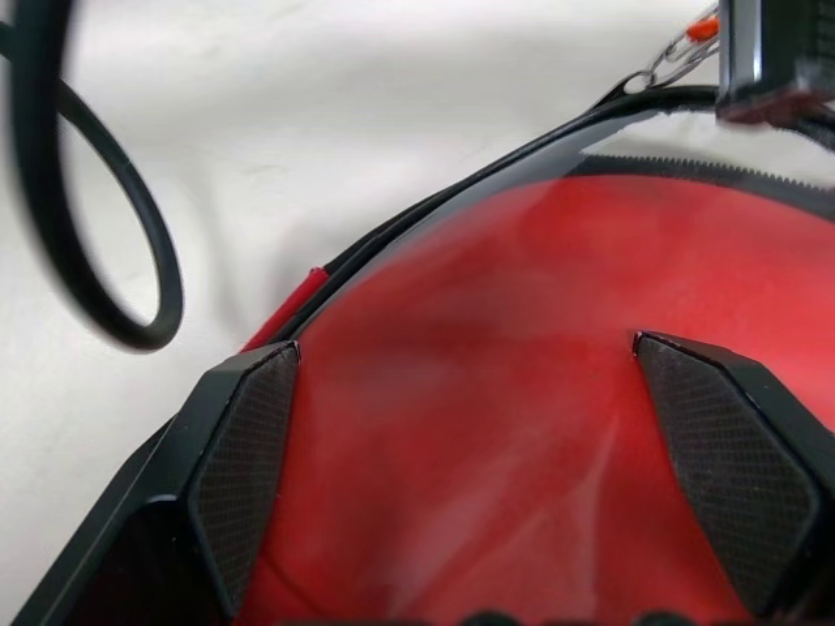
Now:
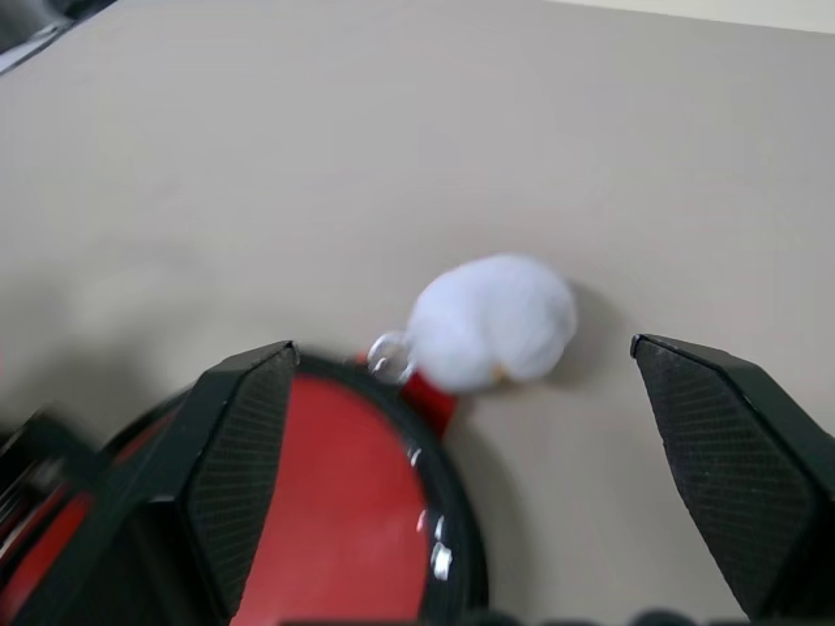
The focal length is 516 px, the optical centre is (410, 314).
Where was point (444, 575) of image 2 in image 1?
out of view
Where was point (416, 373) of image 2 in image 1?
out of view
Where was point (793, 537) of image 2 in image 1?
on the gripper
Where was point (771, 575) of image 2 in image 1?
on the gripper
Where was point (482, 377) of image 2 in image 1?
out of view
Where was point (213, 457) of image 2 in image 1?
on the gripper
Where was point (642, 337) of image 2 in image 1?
on the gripper
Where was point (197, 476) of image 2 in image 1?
on the gripper
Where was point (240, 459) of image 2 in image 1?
on the gripper
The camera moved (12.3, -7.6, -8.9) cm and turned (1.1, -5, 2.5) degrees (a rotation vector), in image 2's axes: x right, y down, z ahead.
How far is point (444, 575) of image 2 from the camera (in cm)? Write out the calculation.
Match in image 1: out of view, so can't triangulate
Estimated depth ≈ 16.8 cm
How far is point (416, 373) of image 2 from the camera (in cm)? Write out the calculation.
Match in image 1: out of view, so can't triangulate
Estimated depth ≈ 21.4 cm
